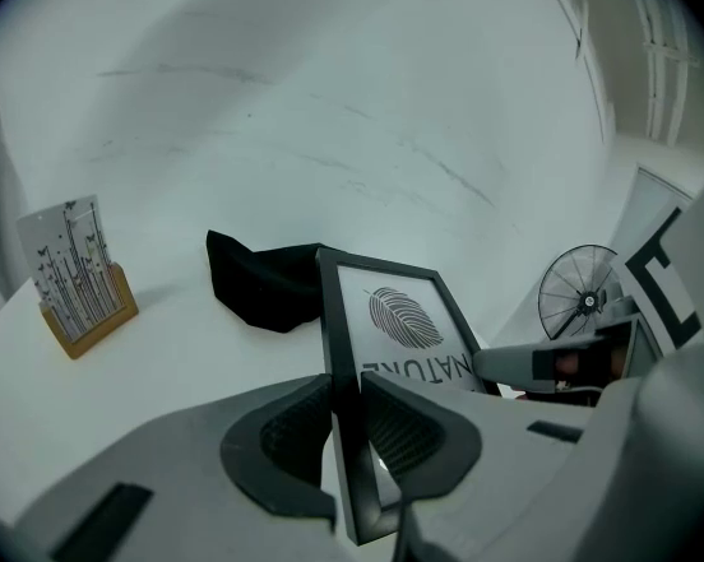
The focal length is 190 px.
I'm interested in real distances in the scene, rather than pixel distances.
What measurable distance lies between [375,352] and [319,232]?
1.080 ft

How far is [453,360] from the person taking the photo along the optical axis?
155mm

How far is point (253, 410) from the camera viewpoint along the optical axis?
0.196 ft

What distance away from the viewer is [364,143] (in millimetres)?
330

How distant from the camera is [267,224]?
1.180ft

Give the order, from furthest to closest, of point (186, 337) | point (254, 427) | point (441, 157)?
point (441, 157)
point (186, 337)
point (254, 427)

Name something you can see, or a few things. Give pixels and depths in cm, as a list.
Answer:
- black cloth (260, 282): 24.0 cm

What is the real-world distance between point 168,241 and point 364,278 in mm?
386

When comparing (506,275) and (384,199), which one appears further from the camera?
(506,275)

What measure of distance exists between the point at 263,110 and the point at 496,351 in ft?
1.48

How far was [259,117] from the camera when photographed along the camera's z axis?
24.4 centimetres

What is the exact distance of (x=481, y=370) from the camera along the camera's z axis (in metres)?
0.15

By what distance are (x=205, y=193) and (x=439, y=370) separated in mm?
433

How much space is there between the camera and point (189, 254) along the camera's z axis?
279 millimetres

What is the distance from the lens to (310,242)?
1.368 ft

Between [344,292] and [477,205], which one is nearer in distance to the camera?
[344,292]

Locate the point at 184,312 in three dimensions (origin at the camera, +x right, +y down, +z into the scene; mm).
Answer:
(-213, 41, 195)

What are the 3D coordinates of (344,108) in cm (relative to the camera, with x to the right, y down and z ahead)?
(-0.9, -31.3, 28.0)
